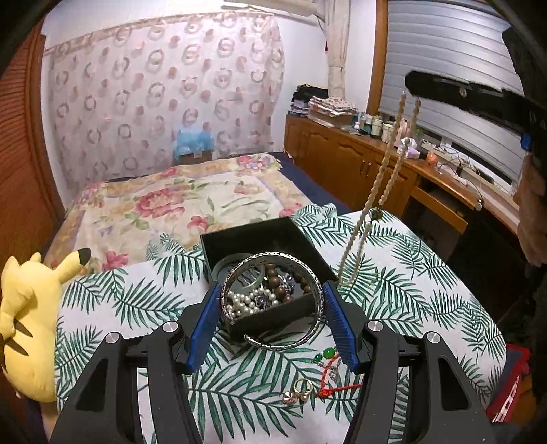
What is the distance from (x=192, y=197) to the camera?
38.43 inches

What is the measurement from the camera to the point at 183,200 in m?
0.952

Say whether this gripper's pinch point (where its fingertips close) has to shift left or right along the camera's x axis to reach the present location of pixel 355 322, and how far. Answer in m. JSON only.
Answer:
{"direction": "right", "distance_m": 0.036}

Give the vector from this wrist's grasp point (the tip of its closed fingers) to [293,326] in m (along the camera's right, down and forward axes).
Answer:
(0.024, 0.077, 0.102)

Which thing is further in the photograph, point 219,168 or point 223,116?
point 223,116

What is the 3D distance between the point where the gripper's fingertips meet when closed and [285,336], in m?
0.126

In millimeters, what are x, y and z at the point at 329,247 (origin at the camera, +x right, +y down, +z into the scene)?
(94, 25, 343)

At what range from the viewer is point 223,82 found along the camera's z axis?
1524mm

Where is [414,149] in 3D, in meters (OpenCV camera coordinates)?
(0.931, -0.548, 1.087)

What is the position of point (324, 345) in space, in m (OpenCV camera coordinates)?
(0.059, 0.131, 0.214)

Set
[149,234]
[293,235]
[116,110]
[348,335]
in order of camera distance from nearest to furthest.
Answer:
1. [348,335]
2. [293,235]
3. [149,234]
4. [116,110]

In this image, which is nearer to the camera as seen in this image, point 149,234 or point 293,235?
point 293,235

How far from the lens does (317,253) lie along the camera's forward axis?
25.0 cm

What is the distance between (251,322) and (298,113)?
216.2cm

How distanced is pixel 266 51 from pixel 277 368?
2258 mm

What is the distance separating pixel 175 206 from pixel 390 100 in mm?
1863

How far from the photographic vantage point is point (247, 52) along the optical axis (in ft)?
4.595

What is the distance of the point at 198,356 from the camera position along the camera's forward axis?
0.067 m

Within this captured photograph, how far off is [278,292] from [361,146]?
142.2cm

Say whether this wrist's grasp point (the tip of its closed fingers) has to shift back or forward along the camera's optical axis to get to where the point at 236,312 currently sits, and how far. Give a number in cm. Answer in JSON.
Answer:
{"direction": "forward", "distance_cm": 8.9}

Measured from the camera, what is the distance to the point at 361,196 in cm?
144.0

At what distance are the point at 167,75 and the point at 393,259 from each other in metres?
2.017

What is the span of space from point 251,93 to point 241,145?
54.9 centimetres

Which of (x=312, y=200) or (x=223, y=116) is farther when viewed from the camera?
(x=223, y=116)

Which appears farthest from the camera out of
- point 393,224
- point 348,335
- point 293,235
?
point 393,224

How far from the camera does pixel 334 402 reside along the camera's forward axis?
6.31 inches

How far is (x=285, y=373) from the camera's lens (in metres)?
0.187
